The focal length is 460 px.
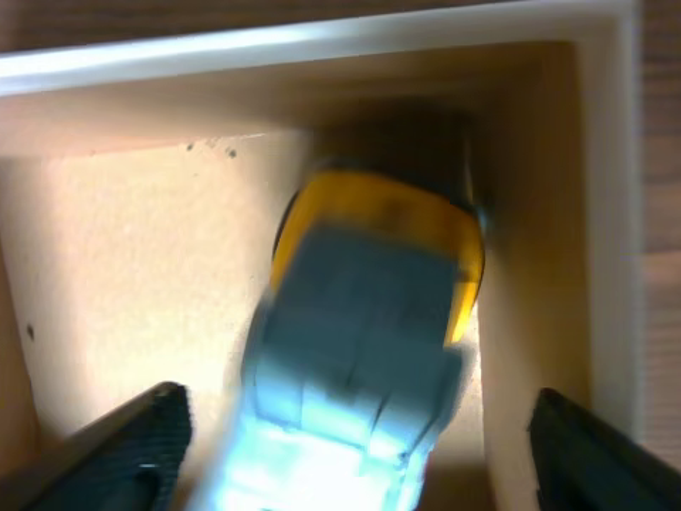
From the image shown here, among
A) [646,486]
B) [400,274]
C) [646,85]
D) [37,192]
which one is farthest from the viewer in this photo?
[37,192]

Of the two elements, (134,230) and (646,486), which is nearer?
(646,486)

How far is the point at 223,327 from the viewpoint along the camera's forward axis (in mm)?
182

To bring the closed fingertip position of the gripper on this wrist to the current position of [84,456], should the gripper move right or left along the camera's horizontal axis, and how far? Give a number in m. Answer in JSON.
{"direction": "left", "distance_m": 0.040}

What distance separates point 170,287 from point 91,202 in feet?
0.144

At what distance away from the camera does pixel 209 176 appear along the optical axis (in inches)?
6.84

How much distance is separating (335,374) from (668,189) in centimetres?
14.5

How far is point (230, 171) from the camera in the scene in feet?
0.566

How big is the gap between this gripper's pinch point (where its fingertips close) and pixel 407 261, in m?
0.037

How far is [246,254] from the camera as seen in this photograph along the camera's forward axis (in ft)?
0.581

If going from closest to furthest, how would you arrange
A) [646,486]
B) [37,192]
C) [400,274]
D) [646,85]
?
[646,486] < [400,274] < [646,85] < [37,192]

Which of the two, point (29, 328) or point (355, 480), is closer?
point (355, 480)

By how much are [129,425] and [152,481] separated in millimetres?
14

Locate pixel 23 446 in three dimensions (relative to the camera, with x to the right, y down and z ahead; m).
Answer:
(-0.121, 0.073, 0.178)

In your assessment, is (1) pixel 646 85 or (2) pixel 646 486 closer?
(2) pixel 646 486

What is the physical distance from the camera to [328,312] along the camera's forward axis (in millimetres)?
102

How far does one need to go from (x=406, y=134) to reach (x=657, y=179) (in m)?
0.093

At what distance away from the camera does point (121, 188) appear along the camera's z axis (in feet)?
0.579

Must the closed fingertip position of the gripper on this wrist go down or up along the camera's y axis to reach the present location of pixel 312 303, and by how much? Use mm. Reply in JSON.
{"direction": "up", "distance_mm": 24}

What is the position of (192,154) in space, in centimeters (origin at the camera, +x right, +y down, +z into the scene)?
(-5.5, -3.8, 17.3)

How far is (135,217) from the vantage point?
17.8cm

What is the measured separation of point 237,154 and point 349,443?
4.42 inches

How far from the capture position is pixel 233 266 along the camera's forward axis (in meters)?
0.178

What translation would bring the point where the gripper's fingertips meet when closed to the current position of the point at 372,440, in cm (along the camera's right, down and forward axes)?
(0.4, 0.6, 0.7)

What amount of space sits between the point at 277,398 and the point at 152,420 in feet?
0.087

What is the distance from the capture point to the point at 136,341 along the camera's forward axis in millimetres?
185

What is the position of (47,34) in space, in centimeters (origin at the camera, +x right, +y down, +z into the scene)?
(-10.7, -8.1, 17.0)
